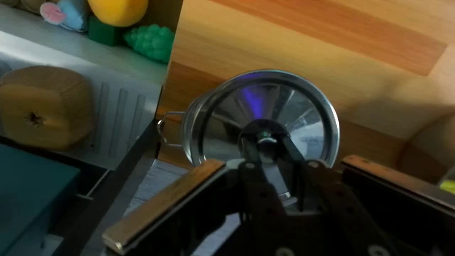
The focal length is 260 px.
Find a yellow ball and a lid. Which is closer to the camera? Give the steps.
Yellow ball: pixel (119, 12), depth ≈ 28.2 cm
Lid: pixel (271, 95), depth ≈ 17.6 cm
Compare the depths: 17.6 < 28.2
Closer: lid
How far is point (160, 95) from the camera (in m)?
0.263
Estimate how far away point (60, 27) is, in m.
0.317
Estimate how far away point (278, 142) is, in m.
0.166
